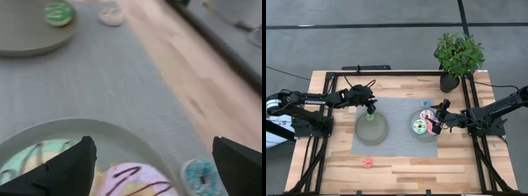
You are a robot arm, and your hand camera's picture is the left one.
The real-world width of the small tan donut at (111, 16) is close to 5 centimetres.
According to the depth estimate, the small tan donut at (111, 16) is 40 centimetres from the camera.
